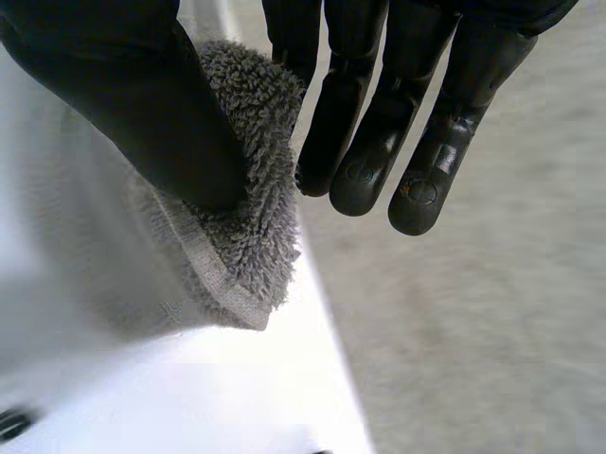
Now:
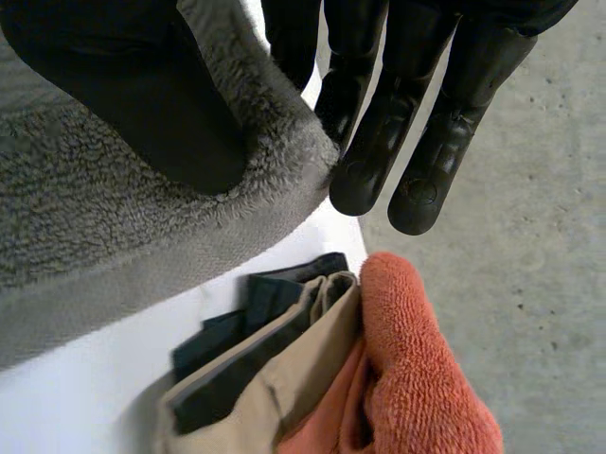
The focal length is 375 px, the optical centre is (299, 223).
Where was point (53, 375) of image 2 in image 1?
out of view
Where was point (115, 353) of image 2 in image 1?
out of view
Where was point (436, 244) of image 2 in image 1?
[431, 423]
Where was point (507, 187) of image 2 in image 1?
[485, 370]
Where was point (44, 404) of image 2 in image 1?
out of view
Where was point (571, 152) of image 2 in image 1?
[532, 340]
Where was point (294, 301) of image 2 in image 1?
out of view
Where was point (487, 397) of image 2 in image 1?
out of view
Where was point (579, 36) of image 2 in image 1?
[514, 249]
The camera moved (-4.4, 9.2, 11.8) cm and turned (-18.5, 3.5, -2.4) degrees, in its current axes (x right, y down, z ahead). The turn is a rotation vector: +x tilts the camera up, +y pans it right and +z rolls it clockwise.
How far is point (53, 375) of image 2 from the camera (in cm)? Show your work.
Match in image 1: out of view, so can't triangulate
Depth ≈ 15.5 cm
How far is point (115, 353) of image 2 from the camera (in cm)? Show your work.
Match in image 1: out of view, so can't triangulate
Depth ≈ 18.1 cm
